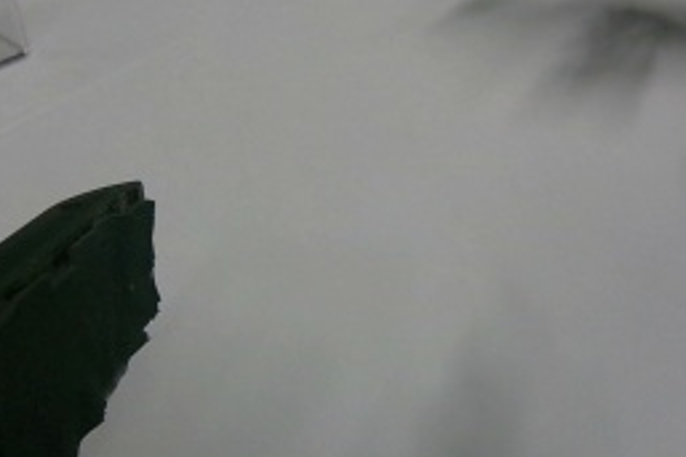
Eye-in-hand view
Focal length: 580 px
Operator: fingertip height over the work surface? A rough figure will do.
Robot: Approximately 0.07 m.
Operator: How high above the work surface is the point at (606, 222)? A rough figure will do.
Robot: Approximately 0.00 m.
